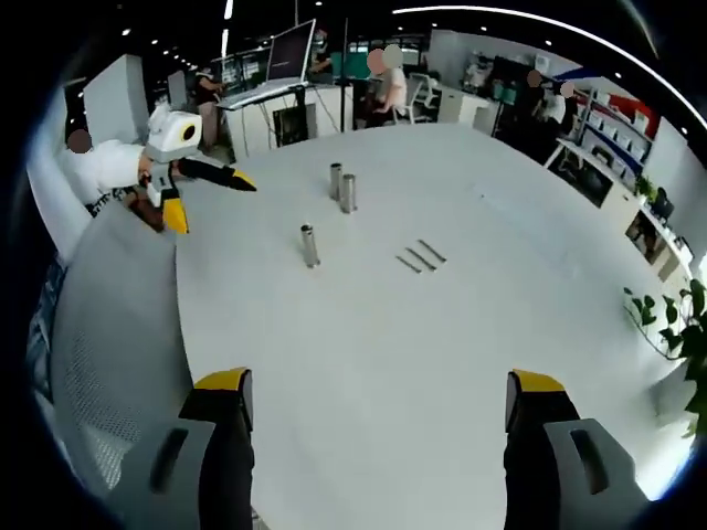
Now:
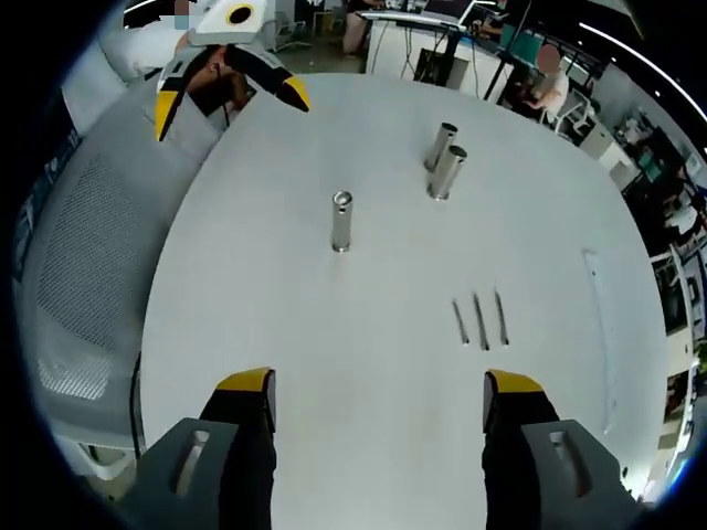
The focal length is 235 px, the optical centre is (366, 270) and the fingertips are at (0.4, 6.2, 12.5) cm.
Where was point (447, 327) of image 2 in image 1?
[401, 270]
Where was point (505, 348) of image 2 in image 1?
[445, 264]
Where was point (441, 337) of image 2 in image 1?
[402, 277]
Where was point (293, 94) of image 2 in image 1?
[242, 182]
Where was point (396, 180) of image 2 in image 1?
[317, 214]
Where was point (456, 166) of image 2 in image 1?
[352, 186]
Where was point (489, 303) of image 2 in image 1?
[419, 247]
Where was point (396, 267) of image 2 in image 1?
[353, 258]
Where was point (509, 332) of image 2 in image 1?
[442, 254]
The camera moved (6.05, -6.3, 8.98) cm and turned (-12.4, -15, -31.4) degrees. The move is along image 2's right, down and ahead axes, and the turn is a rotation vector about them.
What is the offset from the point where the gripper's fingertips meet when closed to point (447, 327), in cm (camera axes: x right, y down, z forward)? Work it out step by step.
Match in image 1: (401, 270)
Lens distortion: small
Corrected for the turn = (401, 270) rotated by (12.4, 15, 31.4) degrees = (475, 257)
Disparity in y = 257 − 327 = -70 px
Pixels from centre = 257 − 270 = -13 px
Depth = (focal length × move down − pixels from centre × move ahead) ÷ disparity = (235 × (-6.3) − (-13) × 8.98) ÷ (-70) = (-1480.5 − (-116.74)) ÷ (-70) = -1363.76 ÷ (-70) = 19.5 cm
Right of the camera ≈ 7.1 cm
Down from the camera ≈ 5.0 cm
From the fingertips = (right, down, depth) − fingertips = (7.1, 5.0, 19.5) − (0.4, 6.2, 12.5) = (6.7, -1.2, 7.0) cm
Would closing now pinch that exact spot? no
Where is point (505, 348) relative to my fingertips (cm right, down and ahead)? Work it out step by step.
Match in image 1: (445, 264)
Lens distortion: too large to triangulate
Depth by eye ≈ 18.3 cm
Right of the camera ≈ 12.9 cm
Down from the camera ≈ 7.2 cm
From the fingertips = (right, down, depth) − fingertips = (12.9, 7.2, 18.3) − (0.4, 6.2, 12.5) = (12.5, 1.0, 5.8) cm
Would closing now pinch that exact spot? no
